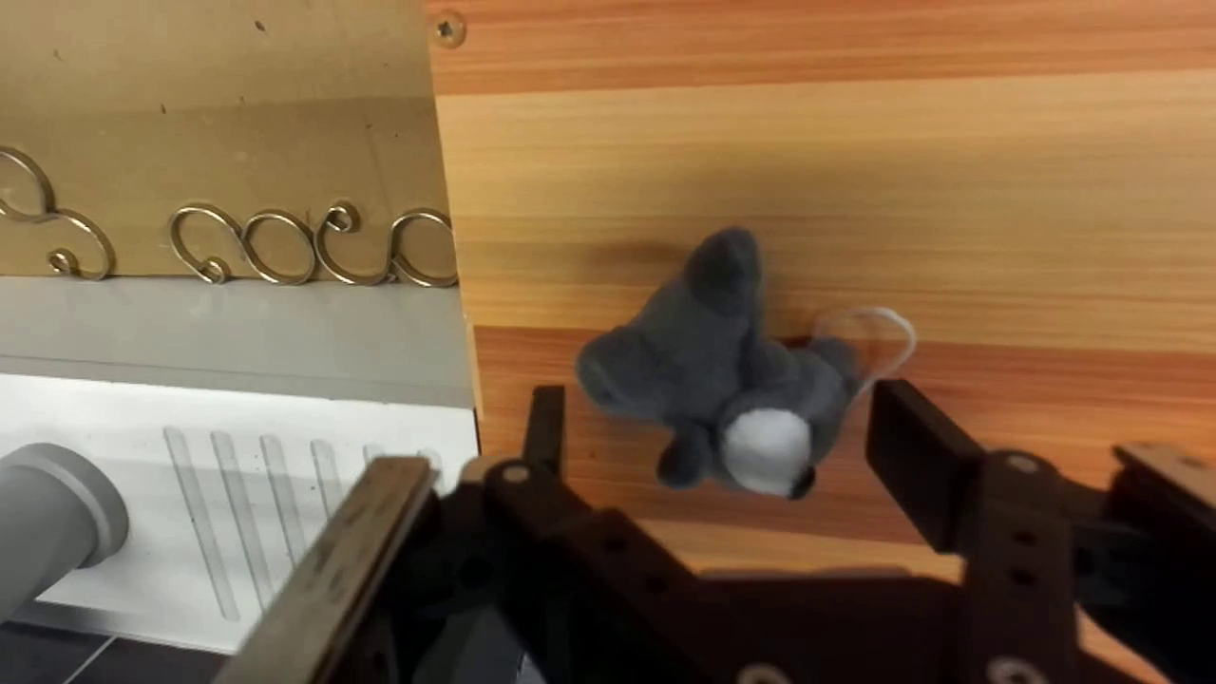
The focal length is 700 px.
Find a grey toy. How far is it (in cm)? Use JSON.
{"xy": [686, 371], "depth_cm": 15.5}
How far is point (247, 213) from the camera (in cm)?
30.8
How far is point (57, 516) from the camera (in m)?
0.24
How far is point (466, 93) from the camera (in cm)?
16.7
